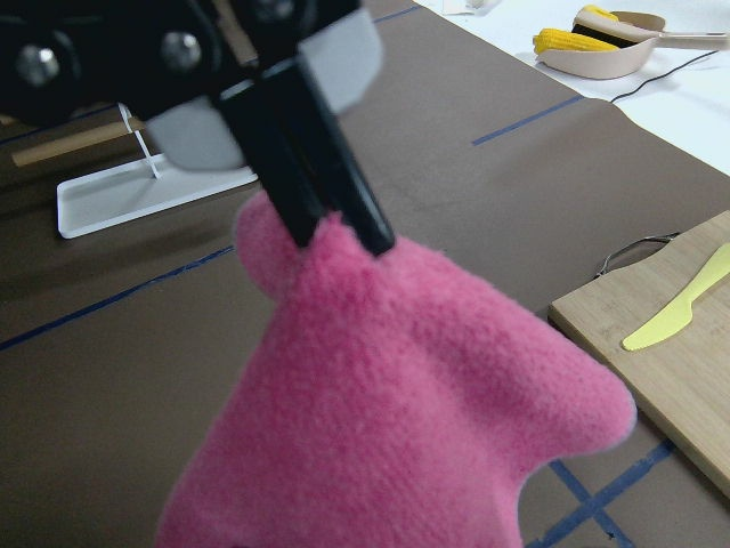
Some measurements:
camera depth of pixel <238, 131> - 10.6 cm.
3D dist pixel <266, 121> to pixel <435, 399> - 7.0 cm.
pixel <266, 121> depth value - 10.5 cm.
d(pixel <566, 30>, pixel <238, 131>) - 109.6 cm.
